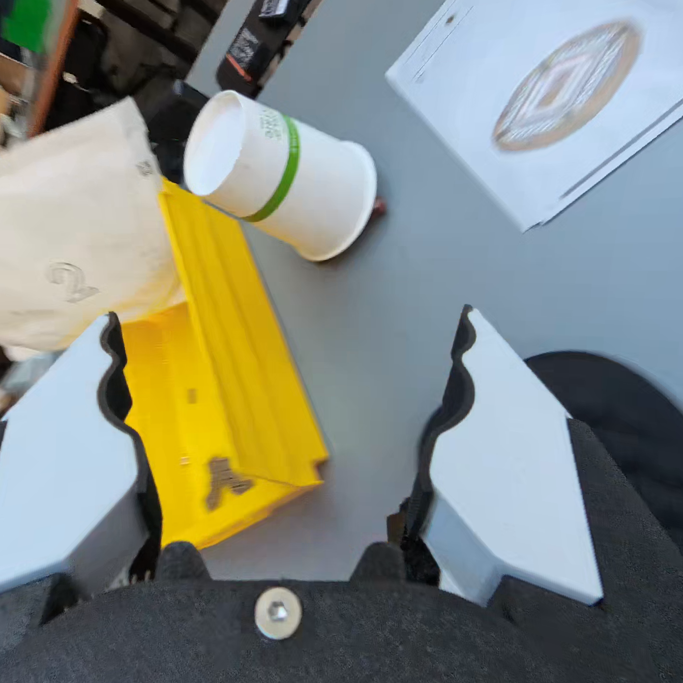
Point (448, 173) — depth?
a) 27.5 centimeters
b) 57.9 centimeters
a) 27.5 centimeters
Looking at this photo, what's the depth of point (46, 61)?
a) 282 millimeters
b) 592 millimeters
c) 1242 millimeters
c) 1242 millimeters
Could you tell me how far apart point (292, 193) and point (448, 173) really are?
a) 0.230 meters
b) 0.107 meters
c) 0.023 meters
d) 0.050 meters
b) 0.107 meters
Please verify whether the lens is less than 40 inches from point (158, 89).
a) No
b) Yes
a) No
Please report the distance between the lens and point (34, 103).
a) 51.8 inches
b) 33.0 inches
a) 51.8 inches
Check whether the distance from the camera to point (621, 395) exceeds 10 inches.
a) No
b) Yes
a) No
